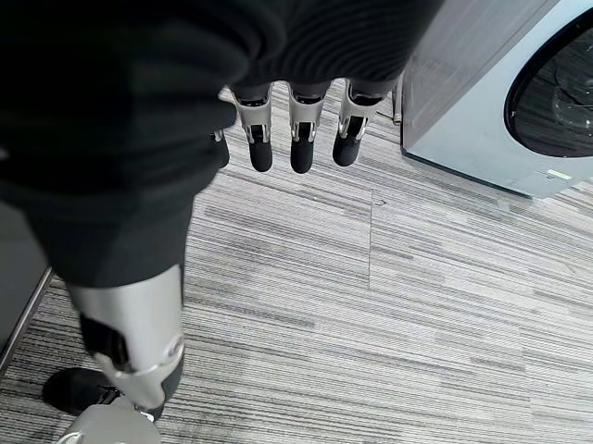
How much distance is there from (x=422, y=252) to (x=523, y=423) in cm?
44.0

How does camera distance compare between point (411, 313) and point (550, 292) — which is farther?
point (550, 292)

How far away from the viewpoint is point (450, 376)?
2.146ft

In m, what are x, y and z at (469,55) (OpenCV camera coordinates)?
(0.447, -0.433, 0.698)

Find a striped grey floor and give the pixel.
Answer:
[371, 304]

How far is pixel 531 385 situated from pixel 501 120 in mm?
652

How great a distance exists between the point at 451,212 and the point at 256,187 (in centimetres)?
57.8

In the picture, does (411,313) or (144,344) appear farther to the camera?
(411,313)

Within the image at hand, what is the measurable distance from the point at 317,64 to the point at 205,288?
0.554 m

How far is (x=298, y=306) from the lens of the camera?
0.624 m

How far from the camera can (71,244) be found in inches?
1.91

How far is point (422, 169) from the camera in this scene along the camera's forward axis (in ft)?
2.927

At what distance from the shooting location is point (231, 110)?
6.3 centimetres

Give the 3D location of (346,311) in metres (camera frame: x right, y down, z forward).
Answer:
(0.143, 0.166, 0.649)

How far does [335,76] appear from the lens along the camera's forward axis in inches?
3.60

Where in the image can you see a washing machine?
(519, 101)

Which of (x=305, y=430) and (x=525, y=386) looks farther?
(x=525, y=386)

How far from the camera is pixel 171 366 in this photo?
2.98 inches

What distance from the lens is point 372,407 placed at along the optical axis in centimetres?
58.4
